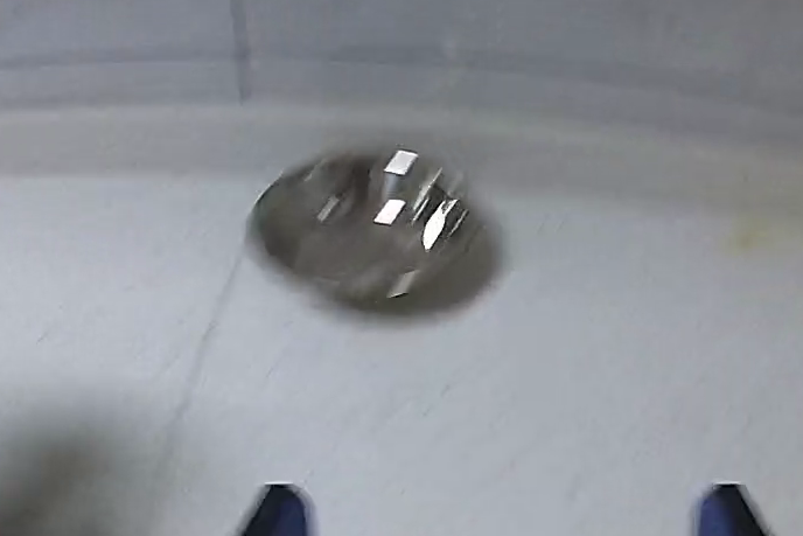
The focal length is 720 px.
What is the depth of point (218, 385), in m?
0.331
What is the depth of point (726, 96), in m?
0.438
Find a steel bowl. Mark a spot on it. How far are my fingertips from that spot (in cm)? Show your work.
Where the fingertips would meet: pixel (497, 515), depth ≈ 12.9 cm
Steel bowl: pixel (375, 225), depth ≈ 41.9 cm
Forward = object depth − fingertip depth = 41.9 − 12.9 = 29.0 cm
Right of the fingertips ≈ -7.0 cm
Down from the fingertips ≈ -9.1 cm
Total distance = √(forward² + right² + down²) = √(29.0² + (-7.0)² + (-9.1)²) = 31.2 cm
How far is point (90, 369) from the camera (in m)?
0.327
